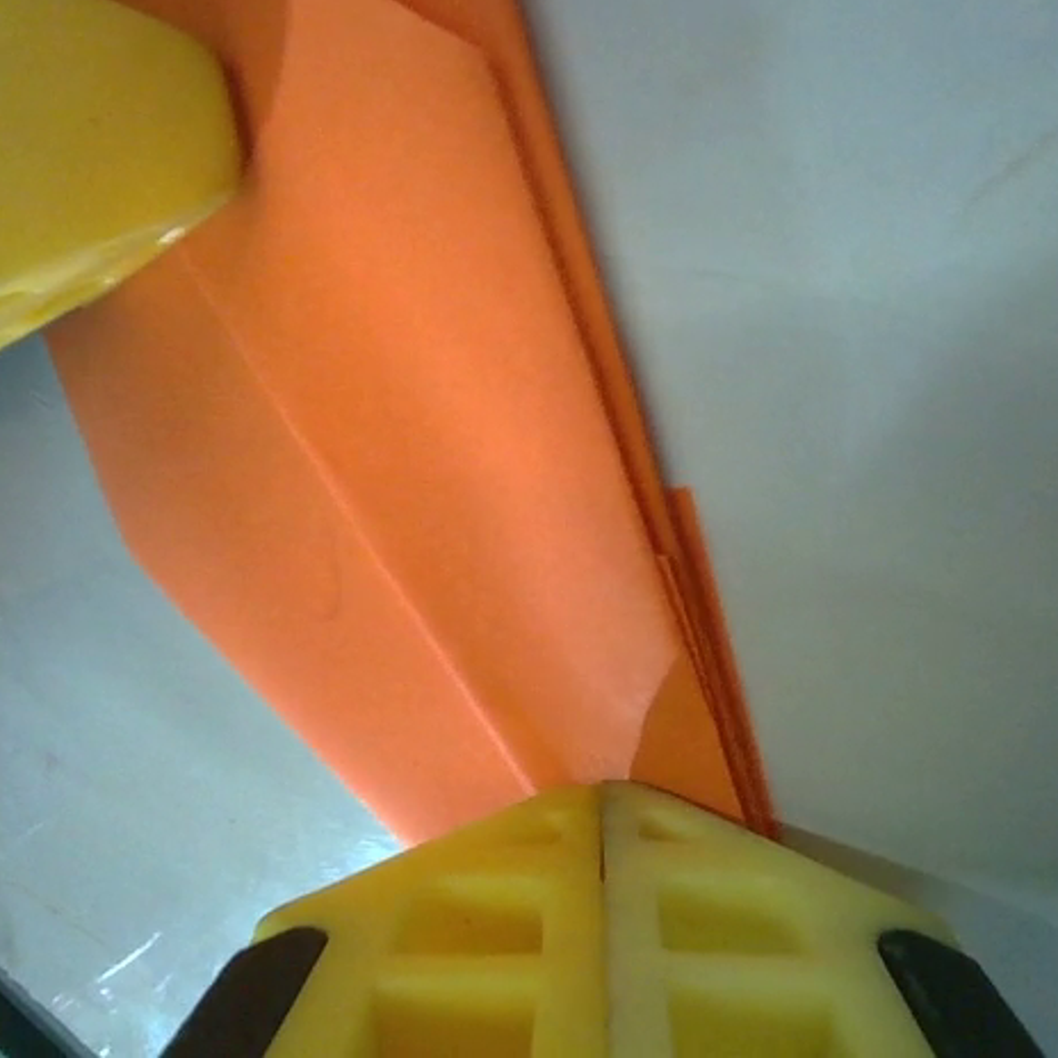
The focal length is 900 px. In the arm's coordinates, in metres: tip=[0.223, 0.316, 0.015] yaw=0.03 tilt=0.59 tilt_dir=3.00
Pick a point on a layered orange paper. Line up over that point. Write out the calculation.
Layered orange paper: at (359, 409)
Going straight down, the gripper lands at: (624, 809)
Gap right in the picture ≈ -0.033 m
Gap up in the picture ≈ 0.040 m
Picture right, in the arm's axes = (cos(yaw), sin(yaw)) = (cos(0.03), sin(0.03)) = (1.000, 0.030)
Picture up, in the arm's axes = (-sin(yaw), cos(yaw)) = (-0.030, 1.000)
Move = gap right × picture right + gap up × picture up = -0.033 × (1.000, 0.030) + 0.040 × (-0.030, 1.000) = (-0.034, 0.039) m
New position = tip + move = (0.223, 0.316) + (-0.034, 0.039) = (0.189, 0.355) m
Distance to move = √((-0.034)² + 0.039²) = 0.052 m
Lined up already (within 0.02 m)? 0.052 ≥ 0.02, so no
